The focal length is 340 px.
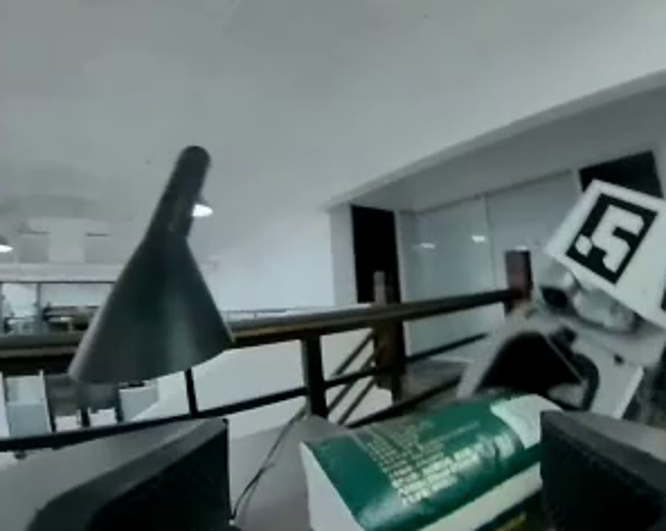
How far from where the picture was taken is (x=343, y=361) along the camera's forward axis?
9.545ft

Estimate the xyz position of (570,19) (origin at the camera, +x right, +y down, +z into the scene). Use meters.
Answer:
(1.489, -1.646, 1.579)

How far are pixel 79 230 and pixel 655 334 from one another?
664.7 cm

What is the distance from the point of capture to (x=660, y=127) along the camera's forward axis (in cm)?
211.9

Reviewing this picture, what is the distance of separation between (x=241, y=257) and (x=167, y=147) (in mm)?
2090

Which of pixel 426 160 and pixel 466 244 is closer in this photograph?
pixel 426 160

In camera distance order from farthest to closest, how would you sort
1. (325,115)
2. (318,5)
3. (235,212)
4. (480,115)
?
(235,212) > (325,115) > (318,5) > (480,115)

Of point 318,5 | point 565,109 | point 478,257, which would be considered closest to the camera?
point 565,109

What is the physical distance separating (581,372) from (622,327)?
49mm

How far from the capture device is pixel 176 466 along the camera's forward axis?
0.267ft

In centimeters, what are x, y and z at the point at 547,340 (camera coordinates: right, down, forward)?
(14.8, 5.4, 20.4)

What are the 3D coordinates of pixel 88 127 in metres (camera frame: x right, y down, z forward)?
(-3.073, -1.662, 3.713)

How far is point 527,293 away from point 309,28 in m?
2.991

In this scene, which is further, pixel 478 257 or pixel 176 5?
pixel 478 257

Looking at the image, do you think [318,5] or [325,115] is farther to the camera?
[325,115]

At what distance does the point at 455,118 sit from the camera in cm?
237.2

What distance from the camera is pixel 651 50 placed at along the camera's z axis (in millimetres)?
1209

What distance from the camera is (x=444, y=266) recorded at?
4.674 meters

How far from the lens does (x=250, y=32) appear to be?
2.845m

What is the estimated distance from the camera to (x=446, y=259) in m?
4.653

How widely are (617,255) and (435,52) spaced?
3017 mm

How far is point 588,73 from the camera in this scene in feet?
5.056

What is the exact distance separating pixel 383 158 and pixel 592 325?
301.8 cm
